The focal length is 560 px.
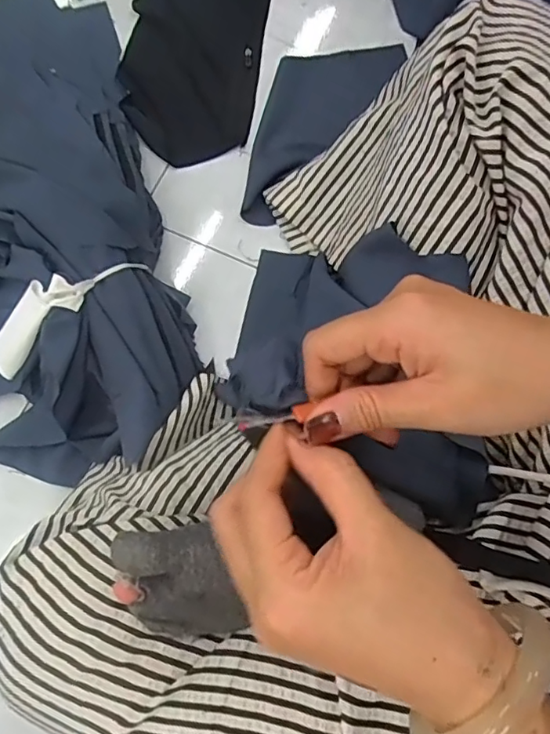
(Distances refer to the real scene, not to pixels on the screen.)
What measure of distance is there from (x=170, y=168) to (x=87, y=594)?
1.423 feet

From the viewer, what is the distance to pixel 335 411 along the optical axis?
0.24 m

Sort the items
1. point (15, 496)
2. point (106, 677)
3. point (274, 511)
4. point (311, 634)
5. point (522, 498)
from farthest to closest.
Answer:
point (15, 496) → point (522, 498) → point (106, 677) → point (274, 511) → point (311, 634)

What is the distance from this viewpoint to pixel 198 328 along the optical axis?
56.2 cm

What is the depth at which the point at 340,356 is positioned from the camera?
0.24 metres

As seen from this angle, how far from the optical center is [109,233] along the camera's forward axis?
1.619 feet

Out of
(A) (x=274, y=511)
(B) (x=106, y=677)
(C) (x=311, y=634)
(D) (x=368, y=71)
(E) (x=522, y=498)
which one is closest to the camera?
(C) (x=311, y=634)

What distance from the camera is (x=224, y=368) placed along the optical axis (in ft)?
1.79

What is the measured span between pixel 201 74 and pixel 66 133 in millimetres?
173

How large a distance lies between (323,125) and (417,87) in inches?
6.89

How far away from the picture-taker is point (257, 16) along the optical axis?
638 millimetres

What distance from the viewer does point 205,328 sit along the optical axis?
22.09 inches

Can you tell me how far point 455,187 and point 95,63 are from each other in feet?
1.49

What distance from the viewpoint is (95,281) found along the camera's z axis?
1.584 feet

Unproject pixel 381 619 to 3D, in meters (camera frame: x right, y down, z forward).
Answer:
(0.037, 0.089, 0.198)

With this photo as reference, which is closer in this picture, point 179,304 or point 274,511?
point 274,511

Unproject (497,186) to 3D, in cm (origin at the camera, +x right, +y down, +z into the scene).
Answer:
(16.8, -13.6, 41.4)

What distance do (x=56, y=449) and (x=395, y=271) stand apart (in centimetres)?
35.3

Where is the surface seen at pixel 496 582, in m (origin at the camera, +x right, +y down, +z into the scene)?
(0.141, 0.137, 0.358)

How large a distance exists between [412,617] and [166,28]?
2.162 ft

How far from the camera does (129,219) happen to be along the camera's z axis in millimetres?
517

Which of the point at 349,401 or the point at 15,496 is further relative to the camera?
the point at 15,496

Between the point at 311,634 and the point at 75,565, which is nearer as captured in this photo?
the point at 311,634
